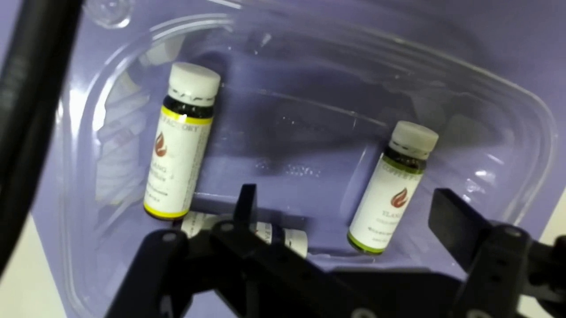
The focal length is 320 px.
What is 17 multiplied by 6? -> 17 multiplied by 6 is 102.
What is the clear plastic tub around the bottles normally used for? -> Holding or storing things
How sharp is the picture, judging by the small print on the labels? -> The picture is a little soft, so the small print is hard to read.
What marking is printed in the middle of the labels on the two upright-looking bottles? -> Each label has a reddish flame-like or drop-like symbol on it.
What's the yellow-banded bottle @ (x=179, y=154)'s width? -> It's about 0.024 m across.
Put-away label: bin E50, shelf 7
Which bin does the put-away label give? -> The label gives bin E50.
